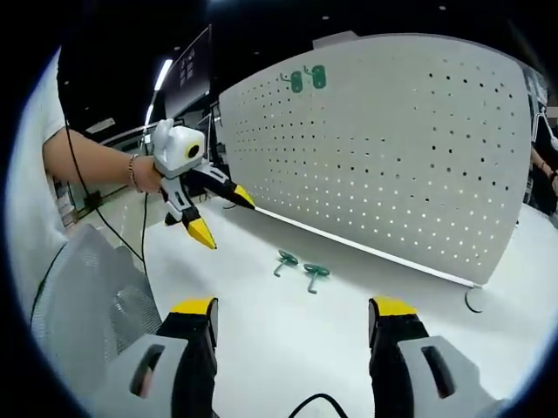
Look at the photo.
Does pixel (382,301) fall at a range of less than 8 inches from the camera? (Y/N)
Y

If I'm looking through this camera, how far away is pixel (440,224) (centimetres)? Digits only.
20.8

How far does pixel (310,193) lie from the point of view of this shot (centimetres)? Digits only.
37.4

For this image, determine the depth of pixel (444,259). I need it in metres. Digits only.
0.216

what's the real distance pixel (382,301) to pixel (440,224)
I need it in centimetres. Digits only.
21.2

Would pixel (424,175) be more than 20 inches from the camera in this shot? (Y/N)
N

